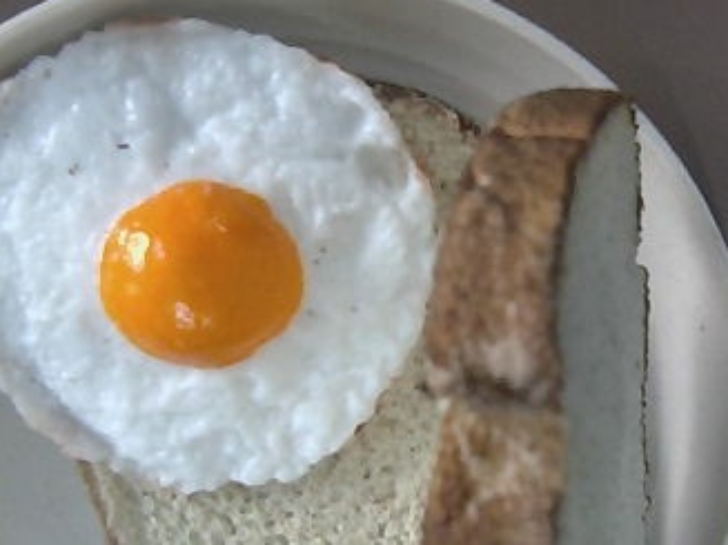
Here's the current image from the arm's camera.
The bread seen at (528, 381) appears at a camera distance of 5 in.
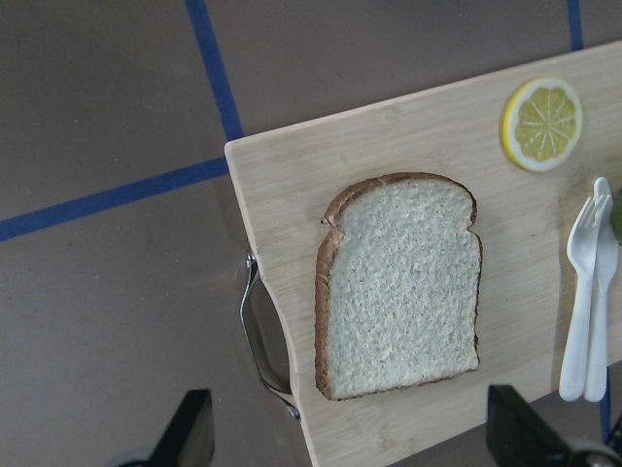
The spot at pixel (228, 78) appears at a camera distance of 9 in.
